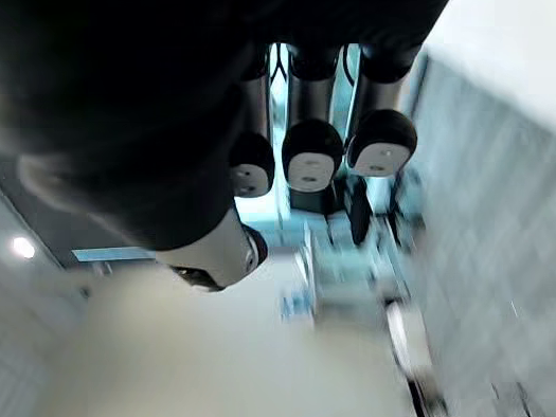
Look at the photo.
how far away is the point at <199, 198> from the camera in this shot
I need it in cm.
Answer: 8.6cm.
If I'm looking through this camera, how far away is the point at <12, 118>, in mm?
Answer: 58mm.
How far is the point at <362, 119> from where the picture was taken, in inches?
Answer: 4.8in.
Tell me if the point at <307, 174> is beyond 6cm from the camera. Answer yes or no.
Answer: Yes.
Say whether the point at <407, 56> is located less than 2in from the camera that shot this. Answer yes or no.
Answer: No.
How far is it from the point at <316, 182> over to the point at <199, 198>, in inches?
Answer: 3.1in.
